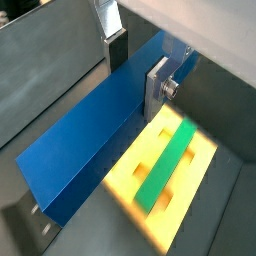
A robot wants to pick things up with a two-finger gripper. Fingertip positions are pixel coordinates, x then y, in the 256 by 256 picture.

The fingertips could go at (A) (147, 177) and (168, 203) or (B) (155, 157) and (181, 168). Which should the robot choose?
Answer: B

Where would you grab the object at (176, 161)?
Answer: [[156, 154], [178, 175]]

